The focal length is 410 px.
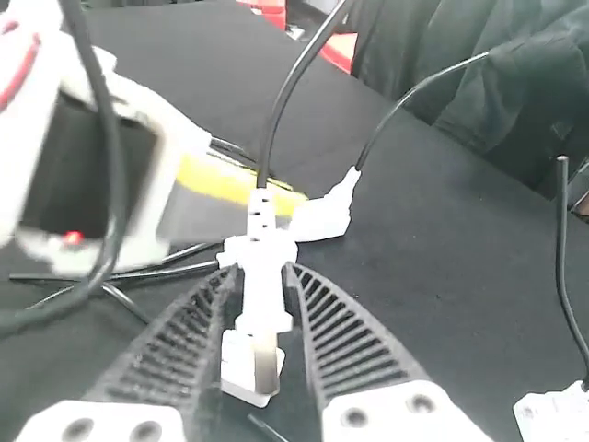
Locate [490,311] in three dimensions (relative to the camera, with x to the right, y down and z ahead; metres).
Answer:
(0.146, 0.070, 0.325)

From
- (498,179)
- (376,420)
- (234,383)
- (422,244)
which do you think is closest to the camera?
(376,420)

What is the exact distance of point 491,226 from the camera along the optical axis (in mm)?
401

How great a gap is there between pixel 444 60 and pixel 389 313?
383 mm

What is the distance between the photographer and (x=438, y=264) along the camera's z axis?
350mm

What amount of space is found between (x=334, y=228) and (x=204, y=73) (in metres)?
0.306

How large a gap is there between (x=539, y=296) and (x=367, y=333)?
314 millimetres

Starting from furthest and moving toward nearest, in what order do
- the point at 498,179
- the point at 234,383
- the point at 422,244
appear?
1. the point at 498,179
2. the point at 422,244
3. the point at 234,383

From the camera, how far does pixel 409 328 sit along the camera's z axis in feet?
0.983

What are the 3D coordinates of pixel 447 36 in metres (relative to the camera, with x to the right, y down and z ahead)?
(0.183, -0.234, 0.527)

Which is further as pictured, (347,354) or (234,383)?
(234,383)

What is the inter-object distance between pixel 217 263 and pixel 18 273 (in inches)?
4.95

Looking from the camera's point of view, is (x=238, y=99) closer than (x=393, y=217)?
No

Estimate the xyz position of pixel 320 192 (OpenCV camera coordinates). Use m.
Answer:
(0.017, -0.028, 0.404)

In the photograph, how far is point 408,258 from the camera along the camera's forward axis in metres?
0.348

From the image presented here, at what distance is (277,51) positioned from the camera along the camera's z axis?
62.2 cm

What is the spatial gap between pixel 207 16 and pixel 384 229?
0.483m

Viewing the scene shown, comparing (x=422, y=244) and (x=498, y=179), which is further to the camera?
(x=498, y=179)

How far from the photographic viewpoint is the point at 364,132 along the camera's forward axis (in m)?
0.496

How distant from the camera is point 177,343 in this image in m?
0.093

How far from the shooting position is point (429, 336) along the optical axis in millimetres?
298

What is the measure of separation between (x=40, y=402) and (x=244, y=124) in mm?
330

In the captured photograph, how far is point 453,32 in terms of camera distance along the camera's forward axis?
0.521 m
